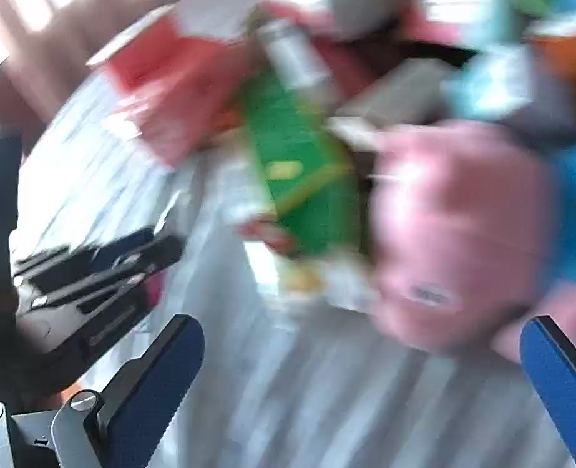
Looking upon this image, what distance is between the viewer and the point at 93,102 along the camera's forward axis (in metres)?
0.506

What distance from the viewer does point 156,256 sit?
239mm

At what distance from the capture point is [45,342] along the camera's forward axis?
14.1 centimetres

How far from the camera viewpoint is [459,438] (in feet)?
0.534

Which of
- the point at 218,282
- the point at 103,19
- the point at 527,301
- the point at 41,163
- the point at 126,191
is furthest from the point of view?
the point at 103,19

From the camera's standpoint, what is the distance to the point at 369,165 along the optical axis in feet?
0.709

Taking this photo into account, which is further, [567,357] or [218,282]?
[218,282]

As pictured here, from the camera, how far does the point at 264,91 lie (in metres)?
0.288

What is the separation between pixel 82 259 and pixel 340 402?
18.5 centimetres

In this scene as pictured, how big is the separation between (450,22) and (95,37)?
1.732 meters

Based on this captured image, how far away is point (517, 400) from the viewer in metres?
0.160

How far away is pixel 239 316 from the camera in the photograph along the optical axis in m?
0.246

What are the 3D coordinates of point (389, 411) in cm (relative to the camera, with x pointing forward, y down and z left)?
(18.5, 9.6, -5.0)

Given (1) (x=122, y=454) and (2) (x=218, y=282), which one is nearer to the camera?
(1) (x=122, y=454)

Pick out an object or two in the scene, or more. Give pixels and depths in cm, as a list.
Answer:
- cloth (346, 435): 18.6 cm
- pink plush toy (452, 229): 14.2 cm

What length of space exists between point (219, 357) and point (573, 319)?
0.656ft

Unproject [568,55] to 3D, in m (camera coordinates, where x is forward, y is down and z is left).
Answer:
(0.136, -0.087, -0.134)
